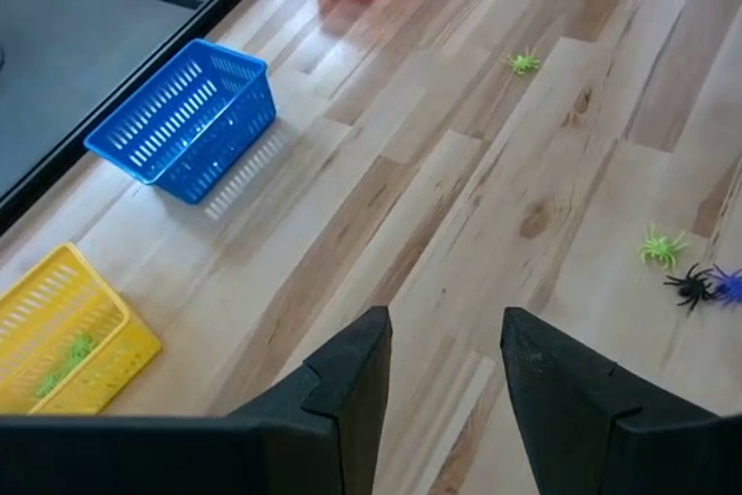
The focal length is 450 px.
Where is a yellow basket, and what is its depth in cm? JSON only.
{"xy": [62, 306], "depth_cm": 36.4}
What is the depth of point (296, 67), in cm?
48.9
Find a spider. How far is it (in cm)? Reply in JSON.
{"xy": [694, 284], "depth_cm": 29.3}
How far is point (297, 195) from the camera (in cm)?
40.1
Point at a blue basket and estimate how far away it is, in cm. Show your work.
Location: (178, 132)
Edge pixels: (136, 178), (245, 57)
Size in pixels = √((245 − 136)² + (178 − 57)²) = 163 px
Actual size ≈ 16.6 cm
Distance from the camera = focal length × actual size / size in pixels = 450 × 16.6 / 163 = 45.8 cm
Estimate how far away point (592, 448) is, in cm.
6.5
